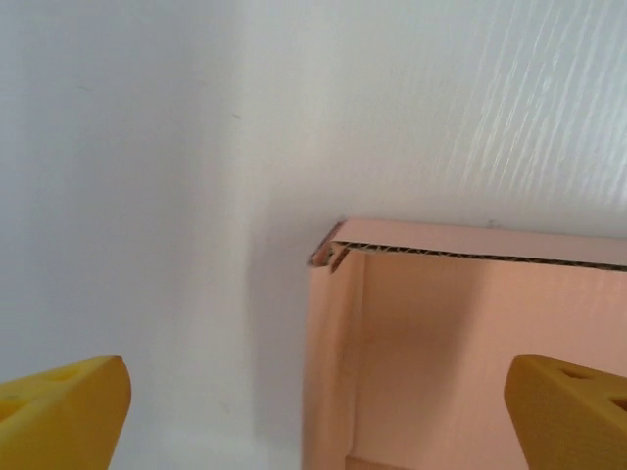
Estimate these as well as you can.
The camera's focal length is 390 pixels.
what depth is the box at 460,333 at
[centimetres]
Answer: Approx. 13.0 cm
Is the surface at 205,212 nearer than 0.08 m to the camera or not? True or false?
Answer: False
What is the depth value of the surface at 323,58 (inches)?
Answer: Approx. 4.6 in
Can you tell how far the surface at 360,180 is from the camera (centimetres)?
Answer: Approx. 12.5 cm
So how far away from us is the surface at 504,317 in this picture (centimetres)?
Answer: Approx. 12.5 cm
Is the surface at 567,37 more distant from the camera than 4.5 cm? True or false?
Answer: True
